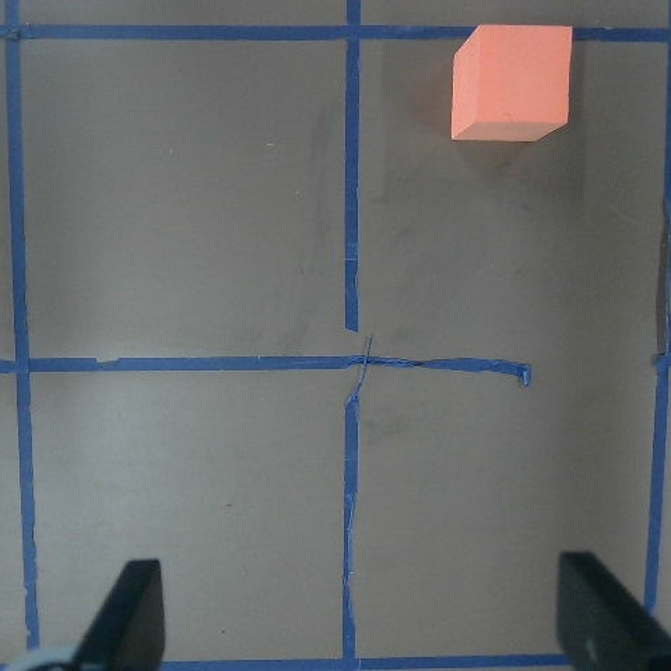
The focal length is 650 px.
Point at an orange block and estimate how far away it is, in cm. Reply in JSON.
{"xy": [510, 69], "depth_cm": 41.3}
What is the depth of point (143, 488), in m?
0.491
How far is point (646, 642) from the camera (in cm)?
11.0
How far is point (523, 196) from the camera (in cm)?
47.9
